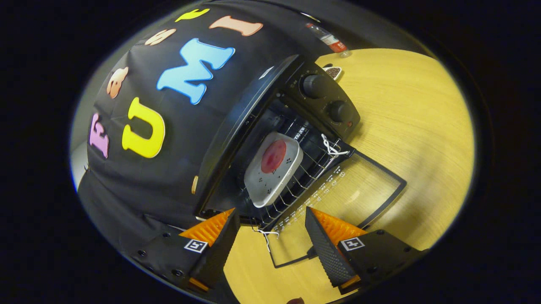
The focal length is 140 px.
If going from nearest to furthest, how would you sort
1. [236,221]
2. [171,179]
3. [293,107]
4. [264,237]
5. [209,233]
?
[209,233], [236,221], [293,107], [264,237], [171,179]

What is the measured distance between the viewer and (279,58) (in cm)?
49.3

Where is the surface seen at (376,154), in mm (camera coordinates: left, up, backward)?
(-172, 5, -186)

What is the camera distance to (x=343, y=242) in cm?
6.5

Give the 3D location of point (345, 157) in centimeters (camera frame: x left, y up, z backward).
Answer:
(-11.0, 0.1, -19.4)

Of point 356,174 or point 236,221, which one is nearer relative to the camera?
point 236,221

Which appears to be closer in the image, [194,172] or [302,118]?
[302,118]

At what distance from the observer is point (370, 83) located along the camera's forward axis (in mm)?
231

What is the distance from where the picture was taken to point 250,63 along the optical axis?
0.478 meters

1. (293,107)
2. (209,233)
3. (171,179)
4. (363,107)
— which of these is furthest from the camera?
(171,179)

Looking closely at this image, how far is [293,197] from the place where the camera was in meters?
0.233

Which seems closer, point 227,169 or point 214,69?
point 227,169

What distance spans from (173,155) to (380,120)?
79.9 cm

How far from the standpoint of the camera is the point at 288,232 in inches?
9.88

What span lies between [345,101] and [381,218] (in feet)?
0.676

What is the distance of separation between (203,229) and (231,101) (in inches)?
23.27

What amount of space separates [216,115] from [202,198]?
1.614 ft

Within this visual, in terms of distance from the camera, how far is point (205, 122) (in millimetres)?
556

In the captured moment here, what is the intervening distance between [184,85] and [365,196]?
751 millimetres

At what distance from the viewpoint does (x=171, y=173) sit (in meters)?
0.595

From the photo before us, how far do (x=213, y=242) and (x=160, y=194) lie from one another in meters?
0.862

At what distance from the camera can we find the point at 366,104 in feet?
0.753

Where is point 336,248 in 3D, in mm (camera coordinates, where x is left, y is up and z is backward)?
(-40, -67, -64)
